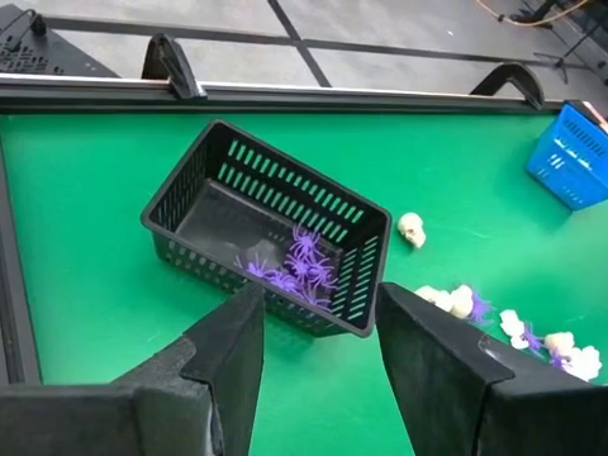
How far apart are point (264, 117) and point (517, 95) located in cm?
52.5

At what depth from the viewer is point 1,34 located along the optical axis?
605 millimetres

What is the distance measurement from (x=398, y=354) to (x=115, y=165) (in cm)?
28.0

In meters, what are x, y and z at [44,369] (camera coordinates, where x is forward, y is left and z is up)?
(0.215, 0.142, -0.077)

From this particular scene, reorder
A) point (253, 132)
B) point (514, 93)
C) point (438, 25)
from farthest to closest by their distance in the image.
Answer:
point (438, 25)
point (514, 93)
point (253, 132)

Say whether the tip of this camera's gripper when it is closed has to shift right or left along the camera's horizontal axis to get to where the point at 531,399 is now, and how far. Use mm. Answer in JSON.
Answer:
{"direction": "right", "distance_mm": 23}

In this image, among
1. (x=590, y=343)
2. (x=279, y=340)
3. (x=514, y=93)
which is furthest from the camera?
(x=514, y=93)

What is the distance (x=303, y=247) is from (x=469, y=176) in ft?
0.933

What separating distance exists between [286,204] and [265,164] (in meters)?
0.038

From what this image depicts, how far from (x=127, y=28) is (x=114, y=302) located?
5.487 ft

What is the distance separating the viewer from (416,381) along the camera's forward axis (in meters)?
0.082

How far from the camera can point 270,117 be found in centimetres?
41.6

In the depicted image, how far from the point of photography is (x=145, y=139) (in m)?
0.330

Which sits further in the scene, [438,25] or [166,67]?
[438,25]

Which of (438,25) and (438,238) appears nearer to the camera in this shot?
(438,238)

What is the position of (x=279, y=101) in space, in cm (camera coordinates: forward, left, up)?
(41.6, 2.6, 12.8)

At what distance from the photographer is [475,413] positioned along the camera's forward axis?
0.062m

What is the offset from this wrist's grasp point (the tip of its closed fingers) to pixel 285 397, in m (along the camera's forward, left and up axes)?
(0.160, 0.017, -0.092)

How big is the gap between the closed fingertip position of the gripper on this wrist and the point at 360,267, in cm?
20.7

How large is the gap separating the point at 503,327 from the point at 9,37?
2.578 feet

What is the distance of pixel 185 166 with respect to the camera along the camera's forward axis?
0.277 meters

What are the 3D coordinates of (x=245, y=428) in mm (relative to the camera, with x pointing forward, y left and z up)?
(81, 12, -40)

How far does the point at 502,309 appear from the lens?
1.347 ft

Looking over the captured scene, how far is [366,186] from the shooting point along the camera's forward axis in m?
0.423

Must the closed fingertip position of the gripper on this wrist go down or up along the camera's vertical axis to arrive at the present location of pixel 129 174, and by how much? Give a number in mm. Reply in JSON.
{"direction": "up", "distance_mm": 61}

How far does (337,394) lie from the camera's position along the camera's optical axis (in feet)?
0.944
